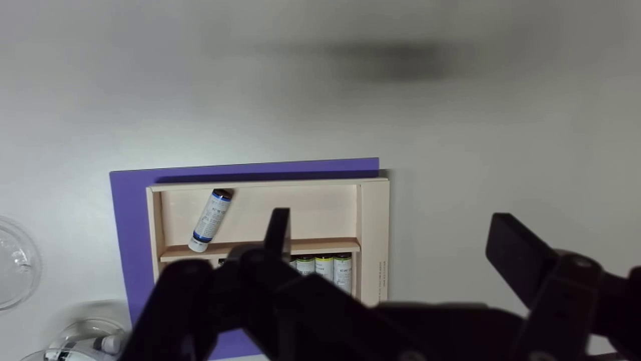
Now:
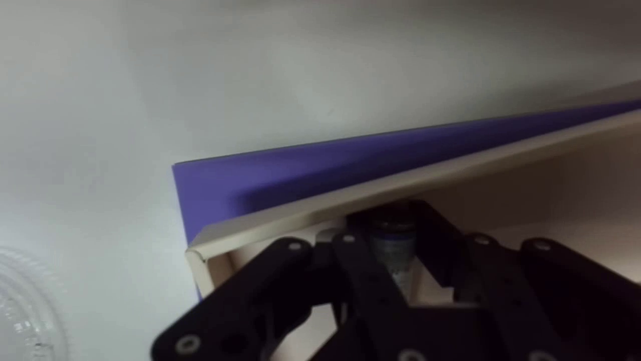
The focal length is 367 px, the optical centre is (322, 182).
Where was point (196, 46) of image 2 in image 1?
[124, 121]
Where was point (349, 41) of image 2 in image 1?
[196, 125]
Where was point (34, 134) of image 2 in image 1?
[32, 155]
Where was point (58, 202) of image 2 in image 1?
[43, 189]
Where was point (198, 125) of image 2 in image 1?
[123, 156]
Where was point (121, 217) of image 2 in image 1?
[79, 198]
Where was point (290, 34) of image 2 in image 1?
[170, 120]
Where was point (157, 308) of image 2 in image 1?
[96, 243]
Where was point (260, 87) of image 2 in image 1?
[155, 141]
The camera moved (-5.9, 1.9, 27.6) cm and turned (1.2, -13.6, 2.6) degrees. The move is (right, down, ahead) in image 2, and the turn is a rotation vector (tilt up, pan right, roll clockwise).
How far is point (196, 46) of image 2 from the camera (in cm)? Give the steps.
Same point in image 1: (124, 121)
Lens distortion: small
Corrected for the turn = (124, 121) rotated by (-1.2, 13.6, -2.6) degrees = (224, 140)
Shift in y = 140 - 46 = 94 px
Pixels from centre = 140 - 182 = -42 px
Depth = (focal length * move down - pixels from centre * move ahead) / shift = (367 * 1.9 - (-42) * 27.6) / 94 = (697.3 - (-1159.2)) / 94 = 1856.5 / 94 = 19.8 cm
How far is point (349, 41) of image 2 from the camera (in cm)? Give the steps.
Same point in image 1: (196, 125)
Lens distortion: small
Corrected for the turn = (196, 125) rotated by (-1.2, 13.6, -2.6) degrees = (286, 139)
Shift in y = 139 - 41 = 98 px
Pixels from centre = 139 - 182 = -43 px
Depth = (focal length * move down - pixels from centre * move ahead) / shift = (367 * 1.9 - (-43) * 27.6) / 98 = (697.3 - (-1186.8)) / 98 = 1884.1 / 98 = 19.2 cm
